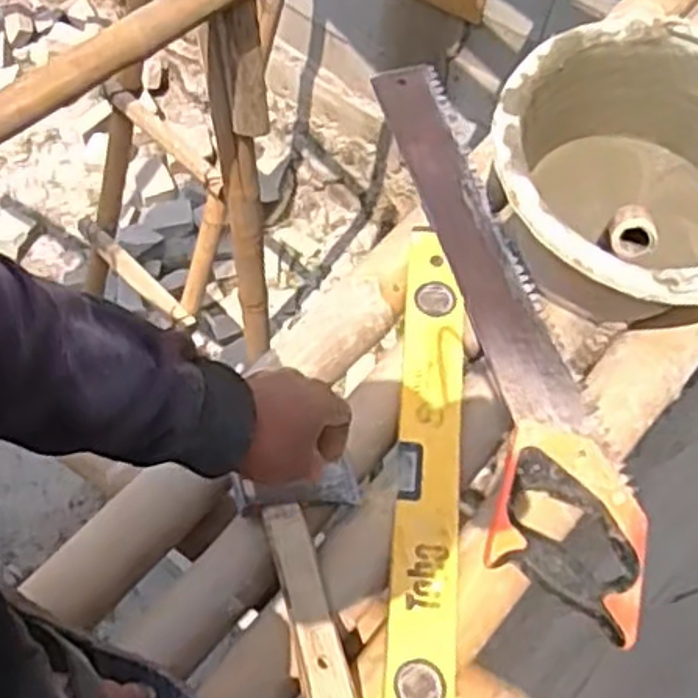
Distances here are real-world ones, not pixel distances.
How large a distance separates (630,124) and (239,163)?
940mm

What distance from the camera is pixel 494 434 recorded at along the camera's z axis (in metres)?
0.780

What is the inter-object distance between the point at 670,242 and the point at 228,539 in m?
0.461

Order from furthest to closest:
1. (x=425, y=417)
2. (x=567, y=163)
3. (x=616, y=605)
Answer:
1. (x=567, y=163)
2. (x=425, y=417)
3. (x=616, y=605)

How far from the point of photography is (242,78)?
1.437 metres

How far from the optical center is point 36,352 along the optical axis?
404 millimetres

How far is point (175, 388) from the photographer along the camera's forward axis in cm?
47.0

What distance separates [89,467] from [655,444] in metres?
2.348

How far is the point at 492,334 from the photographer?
2.614ft

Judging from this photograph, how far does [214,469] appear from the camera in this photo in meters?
0.524

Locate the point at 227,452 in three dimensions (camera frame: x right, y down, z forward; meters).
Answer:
(-0.071, 0.059, 0.508)

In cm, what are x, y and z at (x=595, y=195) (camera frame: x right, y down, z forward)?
(22.7, -14.4, 84.7)

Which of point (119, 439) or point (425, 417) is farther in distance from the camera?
point (425, 417)

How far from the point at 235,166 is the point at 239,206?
170 millimetres

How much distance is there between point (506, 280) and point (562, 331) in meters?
0.066

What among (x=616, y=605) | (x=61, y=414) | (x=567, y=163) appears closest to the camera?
(x=61, y=414)

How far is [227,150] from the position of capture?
1615 millimetres

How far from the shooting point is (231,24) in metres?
1.324

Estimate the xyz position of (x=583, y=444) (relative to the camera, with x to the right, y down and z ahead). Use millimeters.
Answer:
(187, 76, 749)

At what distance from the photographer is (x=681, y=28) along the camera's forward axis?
755 millimetres

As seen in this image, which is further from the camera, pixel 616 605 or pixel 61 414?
pixel 616 605

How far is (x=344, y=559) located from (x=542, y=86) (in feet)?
1.384

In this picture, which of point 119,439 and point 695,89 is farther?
point 695,89
